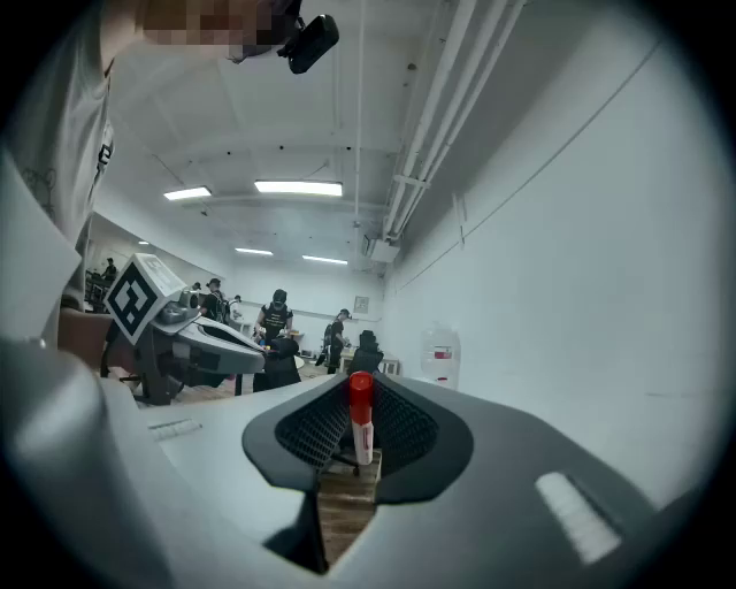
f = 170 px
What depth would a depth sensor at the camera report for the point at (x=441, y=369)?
1.29 meters.
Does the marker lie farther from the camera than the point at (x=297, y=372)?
No.
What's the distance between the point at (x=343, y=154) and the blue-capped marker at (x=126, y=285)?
Blue-capped marker not found.
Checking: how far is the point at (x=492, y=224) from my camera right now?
1.05 meters.
